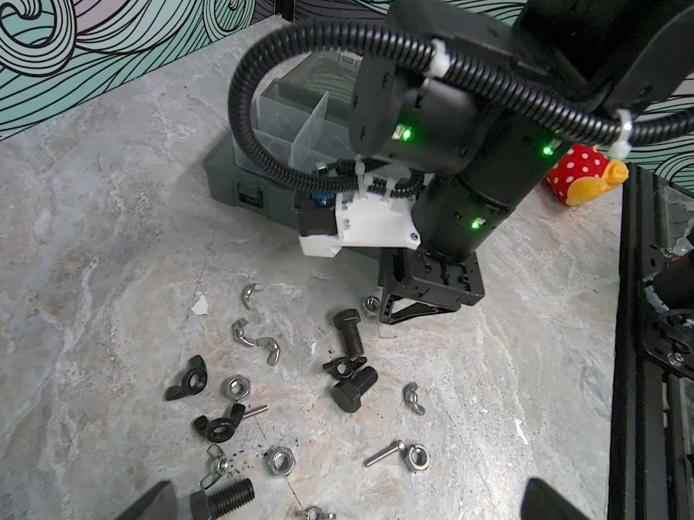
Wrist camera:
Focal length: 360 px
Prompt: Horizontal centring check: should the black bolt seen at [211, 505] move left or right, with the camera held still?
Response: right

Prompt: Would moving the gripper to the right take it away from the thin silver screw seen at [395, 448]?
Response: no

Prompt: Is 300 mm forward too far, in the sense that the gripper's fingertips would go past the thin silver screw?
Response: yes

